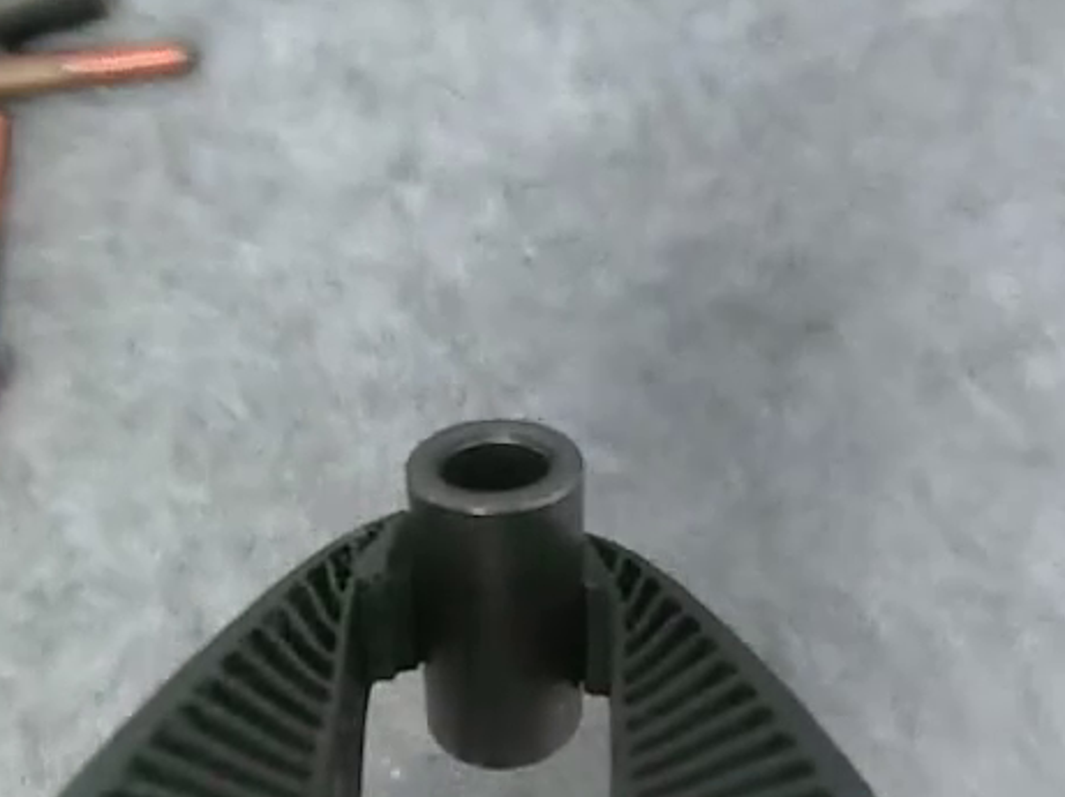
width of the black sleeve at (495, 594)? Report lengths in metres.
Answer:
0.020 metres
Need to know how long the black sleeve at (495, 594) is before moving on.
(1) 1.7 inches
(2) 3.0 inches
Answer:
1
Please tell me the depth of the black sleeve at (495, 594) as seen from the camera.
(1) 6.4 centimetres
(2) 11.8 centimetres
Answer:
2
